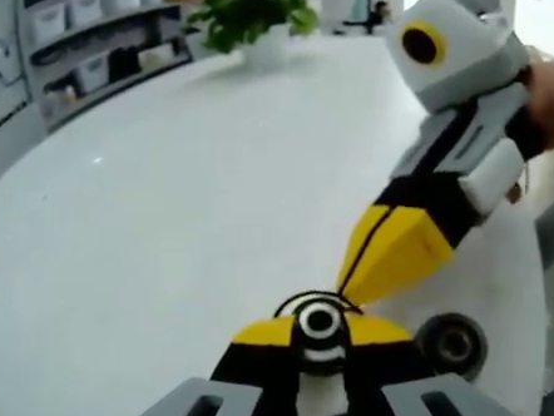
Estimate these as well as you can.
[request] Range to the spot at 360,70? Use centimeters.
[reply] ~55.8 cm
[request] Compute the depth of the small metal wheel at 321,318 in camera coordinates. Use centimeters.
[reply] ~12.4 cm
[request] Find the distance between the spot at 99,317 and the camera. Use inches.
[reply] ~6.3 in
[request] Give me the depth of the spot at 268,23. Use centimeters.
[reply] ~56.4 cm
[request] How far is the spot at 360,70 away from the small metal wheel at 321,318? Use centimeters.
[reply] ~60.7 cm
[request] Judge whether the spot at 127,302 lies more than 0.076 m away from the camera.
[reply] Yes
